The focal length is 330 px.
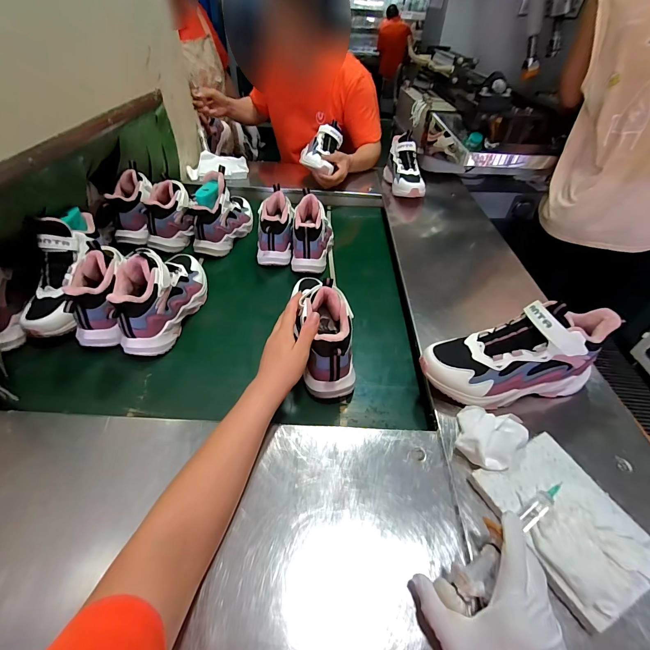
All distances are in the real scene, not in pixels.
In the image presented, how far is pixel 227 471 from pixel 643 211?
1.182 meters

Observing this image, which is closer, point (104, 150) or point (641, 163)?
point (104, 150)

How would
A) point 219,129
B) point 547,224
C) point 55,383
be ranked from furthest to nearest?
point 219,129 > point 547,224 > point 55,383

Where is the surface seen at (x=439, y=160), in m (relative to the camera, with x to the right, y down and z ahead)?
(0.374, -0.539, 1.074)

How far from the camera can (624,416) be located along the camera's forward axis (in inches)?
18.44

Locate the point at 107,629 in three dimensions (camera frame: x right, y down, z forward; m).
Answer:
(-0.140, 0.197, 0.212)

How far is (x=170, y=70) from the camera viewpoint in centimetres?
88.7

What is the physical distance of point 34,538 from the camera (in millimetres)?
349

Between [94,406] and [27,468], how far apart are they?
0.351 feet

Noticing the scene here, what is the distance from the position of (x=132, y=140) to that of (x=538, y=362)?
0.920 meters

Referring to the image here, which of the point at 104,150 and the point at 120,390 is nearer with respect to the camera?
the point at 120,390

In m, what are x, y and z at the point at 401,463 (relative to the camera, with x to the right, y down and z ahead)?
(0.098, 0.177, 0.418)

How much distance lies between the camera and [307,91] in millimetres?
1093

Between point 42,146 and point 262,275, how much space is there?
41.9 cm

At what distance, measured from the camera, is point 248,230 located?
2.934 ft

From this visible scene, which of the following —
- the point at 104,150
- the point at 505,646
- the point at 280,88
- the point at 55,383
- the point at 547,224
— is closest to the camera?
the point at 505,646

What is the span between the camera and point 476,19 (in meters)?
1.277

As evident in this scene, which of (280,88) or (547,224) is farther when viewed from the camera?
(280,88)

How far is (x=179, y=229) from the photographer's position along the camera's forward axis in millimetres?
782

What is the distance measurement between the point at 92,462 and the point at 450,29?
5.788 feet

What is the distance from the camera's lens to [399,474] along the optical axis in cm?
40.8

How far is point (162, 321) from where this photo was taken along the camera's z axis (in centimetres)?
54.8

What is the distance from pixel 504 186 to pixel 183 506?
155.9 cm
